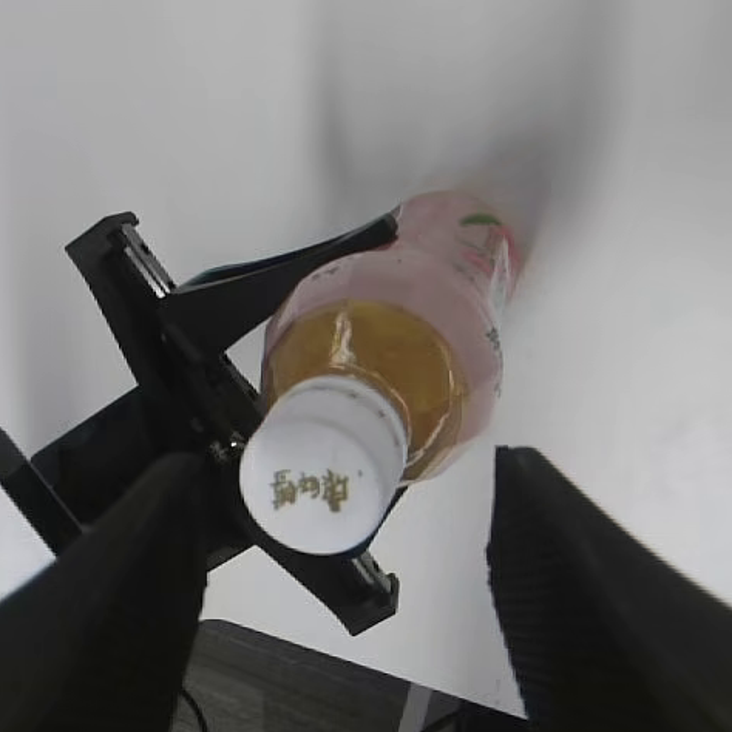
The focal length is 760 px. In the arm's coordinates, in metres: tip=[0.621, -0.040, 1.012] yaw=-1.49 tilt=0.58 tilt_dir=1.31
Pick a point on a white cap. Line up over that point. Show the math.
White cap: pixel (325, 459)
Going straight down, the gripper lands at: (631, 292)
Gap right in the image ≈ -0.015 m
Gap up in the image ≈ -0.003 m
Image right, in the arm's axes = (cos(yaw), sin(yaw)) = (cos(-1.49), sin(-1.49)) = (0.081, -0.997)
Image up, in the arm's axes = (-sin(yaw), cos(yaw)) = (0.997, 0.081)
Move = gap right × image right + gap up × image up = -0.015 × (0.081, -0.997) + (-0.003) × (0.997, 0.081) = (-0.004, 0.015) m
Goal = tip + move = (0.621, -0.040) + (-0.004, 0.015) = (0.617, -0.025) m
Length of the move = √((-0.004)² + 0.015²) = 0.016 m
Already lined up (within 0.02 m)? 0.016 < 0.02, so yes
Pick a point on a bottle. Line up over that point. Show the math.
Bottle: pixel (382, 369)
Going straight down, the gripper lands at: (631, 292)
Gap right in the image ≈ -0.019 m
Gap up in the image ≈ 0.008 m, after correcting for the viewing angle (in raw pixels, the point is below the landing spot)
Image right, in the arm's axes = (cos(yaw), sin(yaw)) = (cos(-1.49), sin(-1.49)) = (0.081, -0.997)
Image up, in the arm's axes = (-sin(yaw), cos(yaw)) = (0.997, 0.081)
Move = gap right × image right + gap up × image up = -0.019 × (0.081, -0.997) + 0.008 × (0.997, 0.081) = (0.006, 0.020) m
Goal = tip + move = (0.621, -0.040) + (0.006, 0.020) = (0.627, -0.020) m
Length of the move = √(0.006² + 0.020²) = 0.021 m
Already lined up (within 0.02 m)? 0.021 ≥ 0.02, so no
